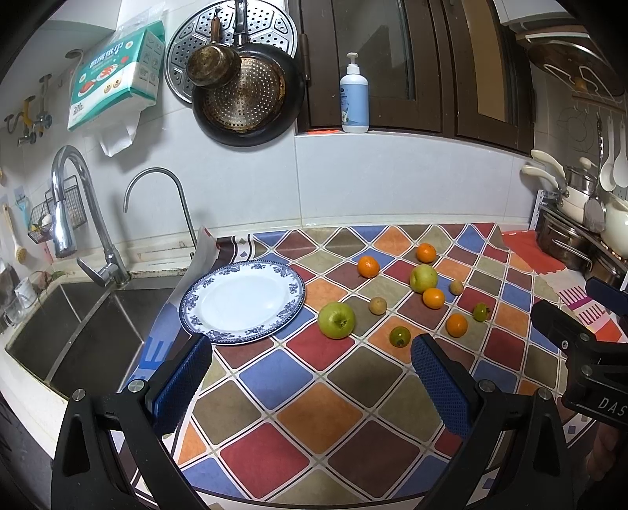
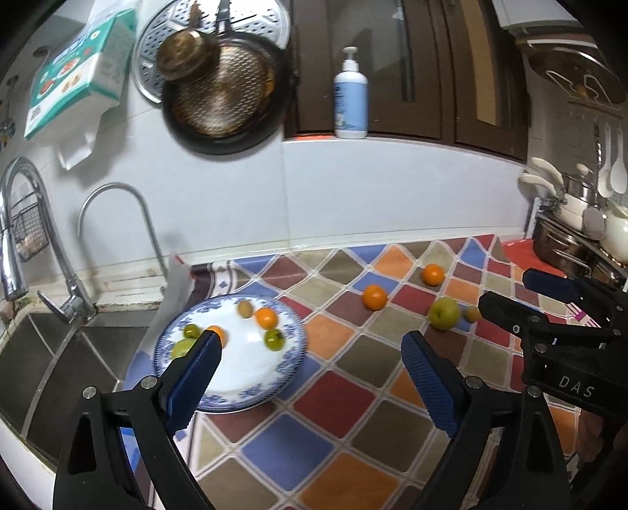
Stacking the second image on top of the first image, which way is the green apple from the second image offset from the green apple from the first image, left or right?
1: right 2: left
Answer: 1
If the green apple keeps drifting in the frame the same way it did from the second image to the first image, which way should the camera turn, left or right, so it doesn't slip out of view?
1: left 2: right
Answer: 1
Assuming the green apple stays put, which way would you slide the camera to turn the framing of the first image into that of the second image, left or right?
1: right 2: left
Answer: 2
